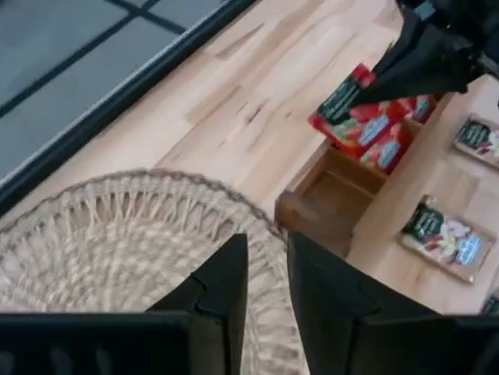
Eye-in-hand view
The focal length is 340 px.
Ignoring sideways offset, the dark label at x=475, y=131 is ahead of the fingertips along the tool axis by 29cm.
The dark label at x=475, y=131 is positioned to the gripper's right.
